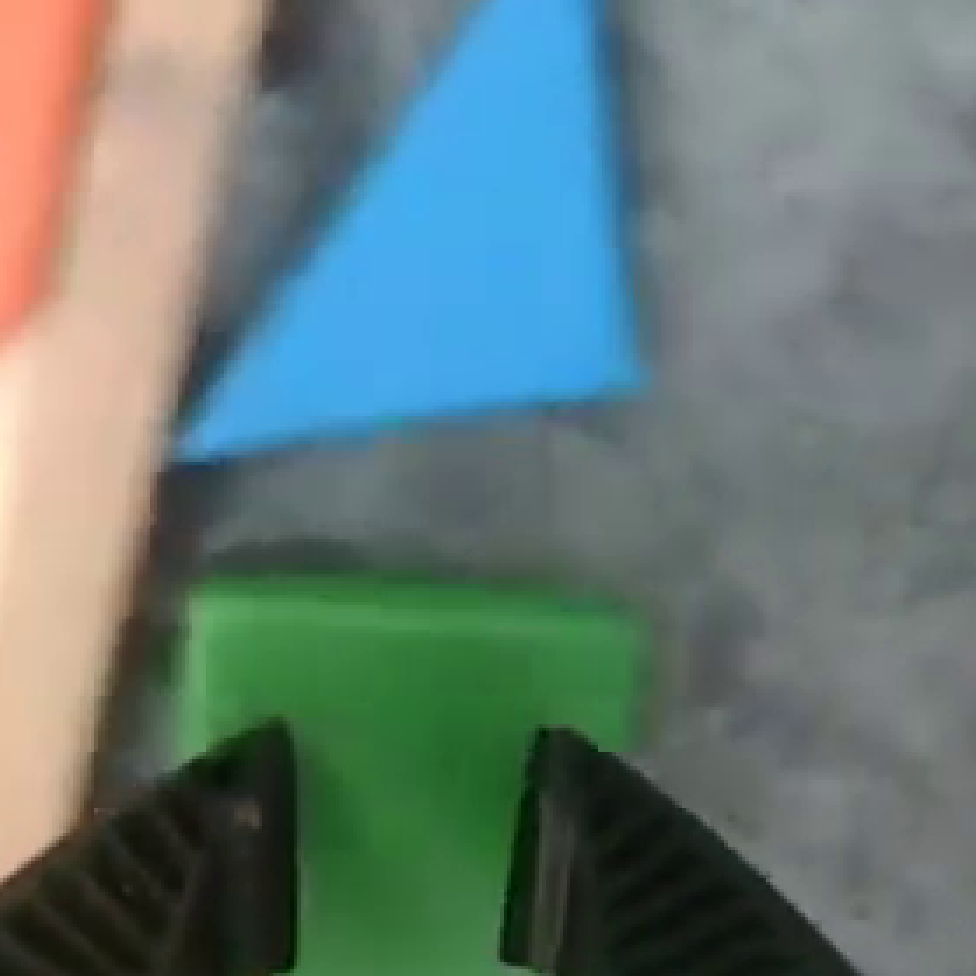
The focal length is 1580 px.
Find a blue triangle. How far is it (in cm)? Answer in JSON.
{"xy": [463, 250], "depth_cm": 10.9}
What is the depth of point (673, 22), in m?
0.112
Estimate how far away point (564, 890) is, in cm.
10.7
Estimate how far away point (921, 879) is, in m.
0.134
